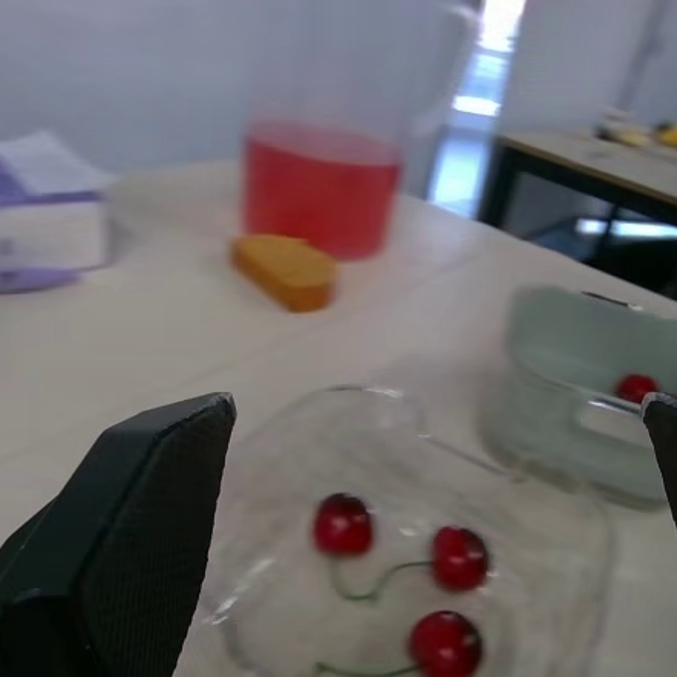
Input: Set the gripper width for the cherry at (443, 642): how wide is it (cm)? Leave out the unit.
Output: 3.0
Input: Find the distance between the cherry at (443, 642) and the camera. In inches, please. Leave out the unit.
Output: 9.9
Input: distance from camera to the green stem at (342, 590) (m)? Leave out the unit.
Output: 0.287
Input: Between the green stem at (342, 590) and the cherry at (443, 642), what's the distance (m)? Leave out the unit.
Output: 0.058
